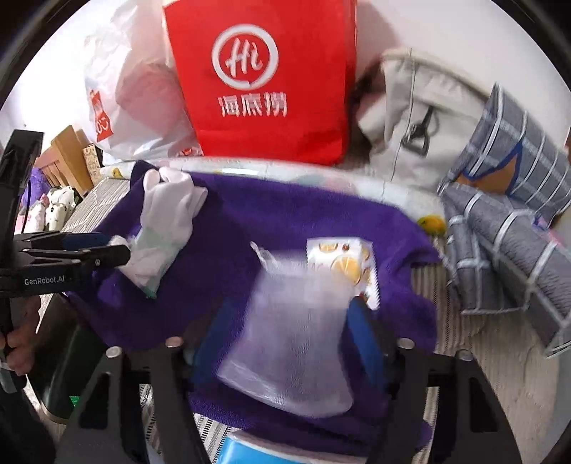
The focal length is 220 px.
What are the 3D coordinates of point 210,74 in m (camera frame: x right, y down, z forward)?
(-0.101, -0.212, 0.203)

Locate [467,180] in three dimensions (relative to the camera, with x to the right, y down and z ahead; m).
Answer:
(0.191, -0.067, 0.173)

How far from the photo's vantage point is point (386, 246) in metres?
0.172

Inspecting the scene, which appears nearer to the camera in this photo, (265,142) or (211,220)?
(211,220)

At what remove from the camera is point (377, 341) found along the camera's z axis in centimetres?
7.4

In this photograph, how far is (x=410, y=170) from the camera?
22.1cm

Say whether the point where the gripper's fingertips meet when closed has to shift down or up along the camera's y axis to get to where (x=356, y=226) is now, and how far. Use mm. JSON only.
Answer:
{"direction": "up", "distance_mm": 52}

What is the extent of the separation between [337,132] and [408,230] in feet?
0.477

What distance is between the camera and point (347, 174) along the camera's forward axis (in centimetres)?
21.9

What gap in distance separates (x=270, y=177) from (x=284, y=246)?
76mm

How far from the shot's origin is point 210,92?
0.743 feet

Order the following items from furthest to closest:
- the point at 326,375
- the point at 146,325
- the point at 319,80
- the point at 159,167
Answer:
1. the point at 159,167
2. the point at 319,80
3. the point at 146,325
4. the point at 326,375

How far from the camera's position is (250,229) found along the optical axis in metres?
0.221

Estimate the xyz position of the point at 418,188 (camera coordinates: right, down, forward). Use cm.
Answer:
(14.0, -5.9, 20.7)

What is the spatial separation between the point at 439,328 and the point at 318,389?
12.6 cm

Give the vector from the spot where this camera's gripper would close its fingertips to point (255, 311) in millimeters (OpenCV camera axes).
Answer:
(-27, 16, 32)

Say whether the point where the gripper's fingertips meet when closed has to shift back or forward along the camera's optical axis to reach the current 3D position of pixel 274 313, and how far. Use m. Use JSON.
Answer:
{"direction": "forward", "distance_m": 0.028}

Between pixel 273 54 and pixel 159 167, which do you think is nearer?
pixel 273 54

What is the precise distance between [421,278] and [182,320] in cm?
22.5

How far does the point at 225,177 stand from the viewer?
23.1 centimetres

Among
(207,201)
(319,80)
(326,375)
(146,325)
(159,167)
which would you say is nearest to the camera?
(326,375)

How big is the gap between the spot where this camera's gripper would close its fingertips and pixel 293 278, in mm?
48

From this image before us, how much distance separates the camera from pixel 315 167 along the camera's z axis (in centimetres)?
22.7

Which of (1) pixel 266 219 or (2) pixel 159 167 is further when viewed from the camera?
(2) pixel 159 167

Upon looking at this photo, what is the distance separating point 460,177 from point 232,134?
0.295 metres

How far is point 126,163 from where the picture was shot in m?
0.294

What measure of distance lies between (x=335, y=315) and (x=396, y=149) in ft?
0.652
